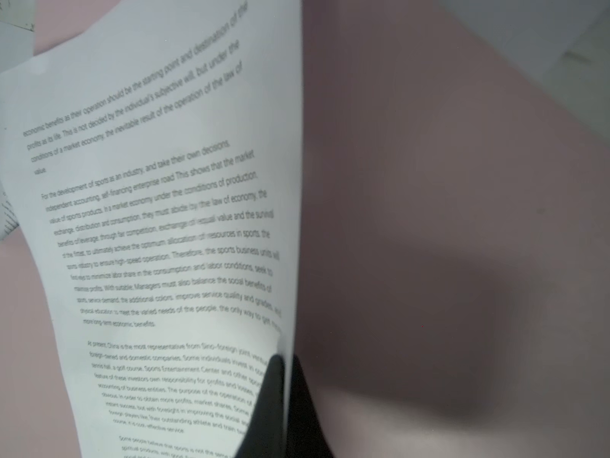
**Question:** Next: the spot at pixel (161, 218) or the spot at pixel (214, 68), which is closer to the camera?
**Answer:** the spot at pixel (214, 68)

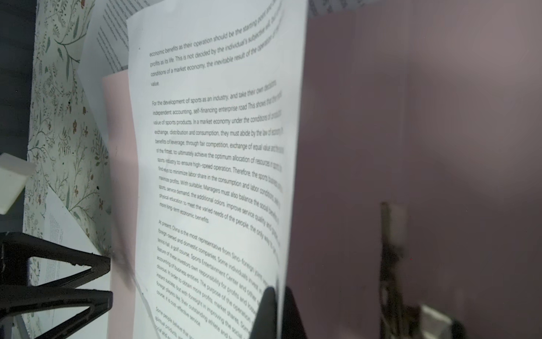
**Question:** Next: the spot at pixel (184, 229) or the spot at pixel (535, 47), which is closer to the camera?
**Answer:** the spot at pixel (535, 47)

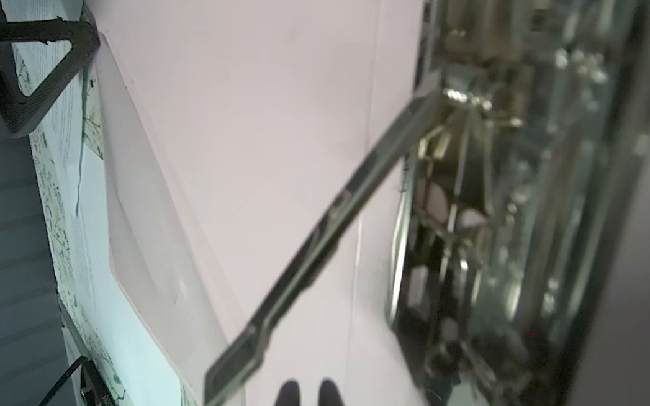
**Question:** Next: the spot at pixel (430, 45) or the spot at pixel (305, 109), which is closer to the camera?
**Answer:** the spot at pixel (430, 45)

